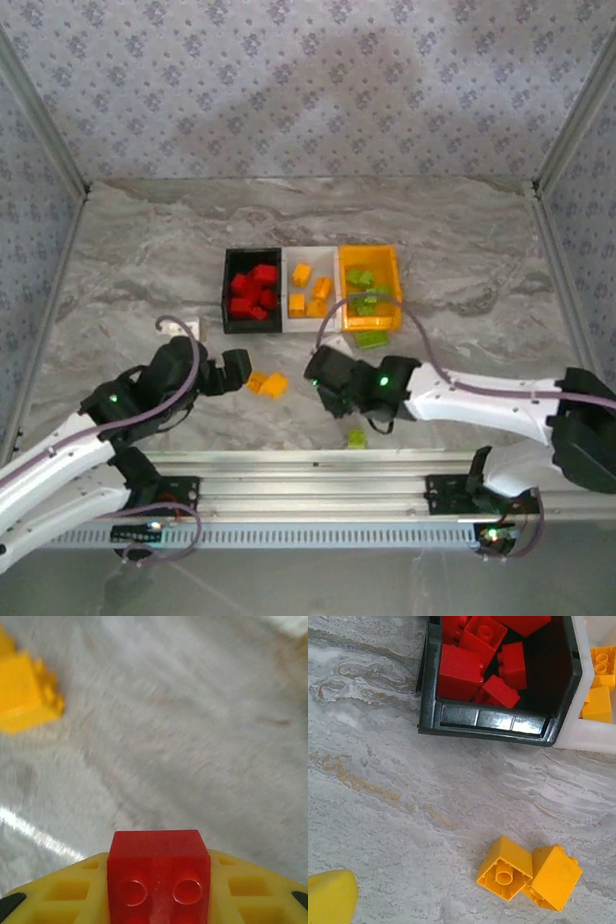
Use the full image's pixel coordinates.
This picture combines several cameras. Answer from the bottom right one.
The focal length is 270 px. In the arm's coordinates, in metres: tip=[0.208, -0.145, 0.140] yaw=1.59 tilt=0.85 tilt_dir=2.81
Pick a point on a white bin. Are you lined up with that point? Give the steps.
White bin: at (610, 737)
Spot straight below the gripper: (430, 882)
Error right in the image ≈ 0.156 m
Error up in the image ≈ 0.130 m
Image right, in the arm's axes = (cos(yaw), sin(yaw)) = (cos(1.59), sin(1.59)) = (-0.019, 1.000)
Image up, in the arm's axes = (-sin(yaw), cos(yaw)) = (-1.000, -0.019)
Move = error right * image right + error up * image up = 0.156 * (-0.019, 1.000) + 0.130 * (-1.000, -0.019) = (-0.133, 0.154) m
Target = tip + move = (0.208, -0.145) + (-0.133, 0.154) = (0.075, 0.009) m
Distance to move = sqrt((-0.133)^2 + 0.154^2) = 0.203 m
Lined up (within 0.02 m)? 0.203 >= 0.02, so no
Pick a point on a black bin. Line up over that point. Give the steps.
Black bin: at (492, 720)
Spot straight below the gripper: (430, 882)
Error right in the image ≈ 0.033 m
Error up in the image ≈ 0.122 m
Image right, in the arm's axes = (cos(yaw), sin(yaw)) = (cos(1.59), sin(1.59)) = (-0.019, 1.000)
Image up, in the arm's axes = (-sin(yaw), cos(yaw)) = (-1.000, -0.019)
Move = error right * image right + error up * image up = 0.033 * (-0.019, 1.000) + 0.122 * (-1.000, -0.019) = (-0.123, 0.031) m
Target = tip + move = (0.208, -0.145) + (-0.123, 0.031) = (0.085, -0.114) m
Distance to move = sqrt((-0.123)^2 + 0.031^2) = 0.127 m
Lined up before the move (within 0.02 m)? 0.127 >= 0.02, so no
